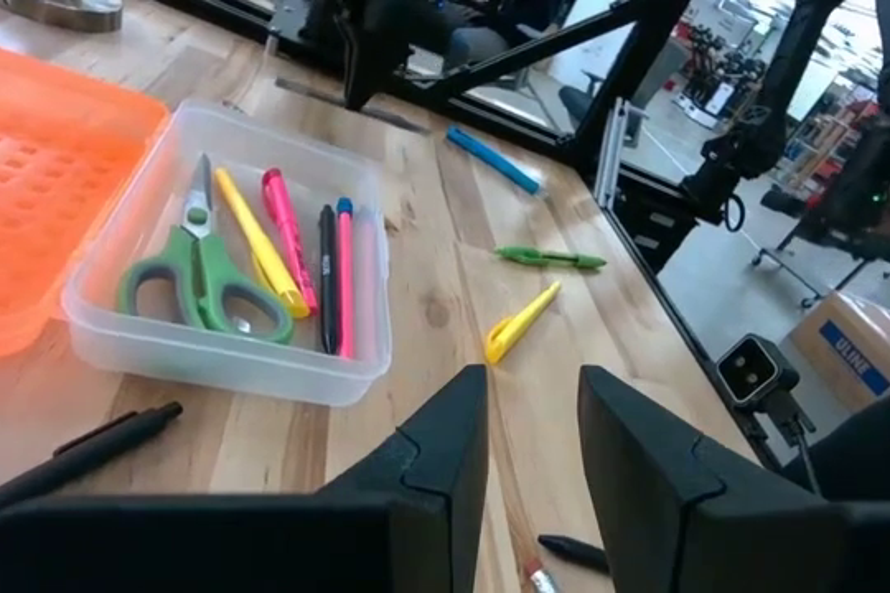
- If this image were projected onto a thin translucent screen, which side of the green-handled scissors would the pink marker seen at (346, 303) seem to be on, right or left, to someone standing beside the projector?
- Right
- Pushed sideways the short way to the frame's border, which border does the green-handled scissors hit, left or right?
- Left
